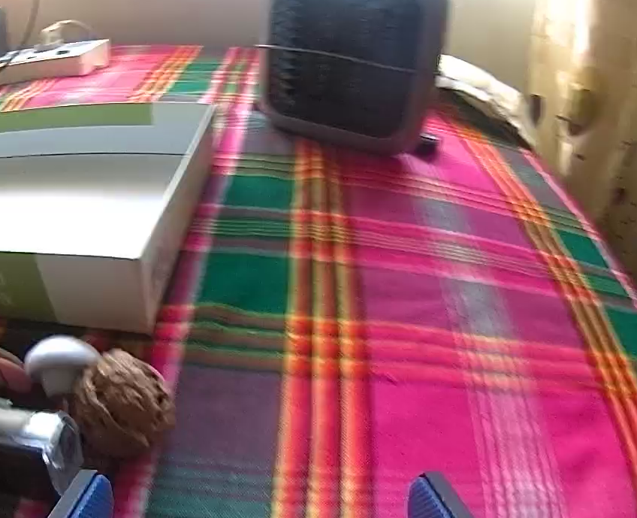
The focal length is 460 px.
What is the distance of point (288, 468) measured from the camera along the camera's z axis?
5.02 inches

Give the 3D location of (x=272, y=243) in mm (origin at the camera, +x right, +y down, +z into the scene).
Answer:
(-21, -7, 212)

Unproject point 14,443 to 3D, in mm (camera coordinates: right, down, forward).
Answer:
(-78, 45, 93)

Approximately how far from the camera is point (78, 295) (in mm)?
144

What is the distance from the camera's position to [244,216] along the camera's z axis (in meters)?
0.23

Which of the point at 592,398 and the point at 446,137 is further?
the point at 446,137

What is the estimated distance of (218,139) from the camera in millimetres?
297

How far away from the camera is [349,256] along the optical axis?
8.41 inches

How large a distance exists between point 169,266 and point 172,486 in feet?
0.30

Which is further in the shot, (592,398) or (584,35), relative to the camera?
(584,35)

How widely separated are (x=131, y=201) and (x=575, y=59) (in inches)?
16.06

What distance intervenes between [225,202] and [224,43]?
455mm

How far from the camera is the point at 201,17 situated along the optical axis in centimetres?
56.9

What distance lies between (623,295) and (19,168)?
0.38 metres

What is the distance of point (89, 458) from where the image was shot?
4.61 inches

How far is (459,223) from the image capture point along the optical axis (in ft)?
0.84

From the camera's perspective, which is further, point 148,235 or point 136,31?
point 136,31
